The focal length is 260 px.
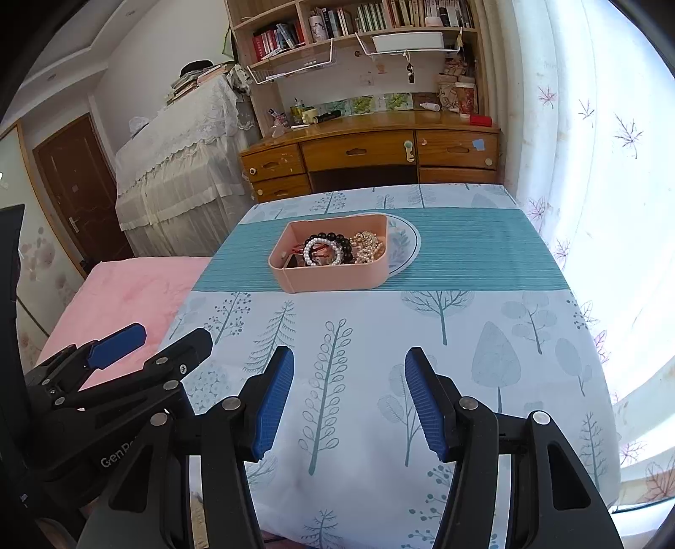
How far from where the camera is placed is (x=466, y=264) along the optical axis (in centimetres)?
35.9

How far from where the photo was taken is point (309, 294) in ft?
1.251

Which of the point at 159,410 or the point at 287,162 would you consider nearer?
the point at 159,410

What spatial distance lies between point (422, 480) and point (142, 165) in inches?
86.09

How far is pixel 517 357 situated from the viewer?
242mm

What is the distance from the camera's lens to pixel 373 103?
1.219 m

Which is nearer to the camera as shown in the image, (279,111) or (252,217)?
(252,217)

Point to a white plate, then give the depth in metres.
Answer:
(407, 249), 0.409 metres

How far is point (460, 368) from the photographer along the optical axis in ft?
0.832

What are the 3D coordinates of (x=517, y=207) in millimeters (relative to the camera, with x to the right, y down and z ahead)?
(359, -177, 444)

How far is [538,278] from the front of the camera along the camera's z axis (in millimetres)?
309

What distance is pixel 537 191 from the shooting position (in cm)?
57.6

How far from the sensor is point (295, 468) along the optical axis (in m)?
0.210

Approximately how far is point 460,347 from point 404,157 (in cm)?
90.8

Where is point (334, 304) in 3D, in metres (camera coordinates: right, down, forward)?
(-0.019, 0.019, 0.356)

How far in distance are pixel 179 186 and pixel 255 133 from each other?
0.544 meters

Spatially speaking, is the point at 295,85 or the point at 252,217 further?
the point at 295,85

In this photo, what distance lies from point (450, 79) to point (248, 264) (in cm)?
133.6
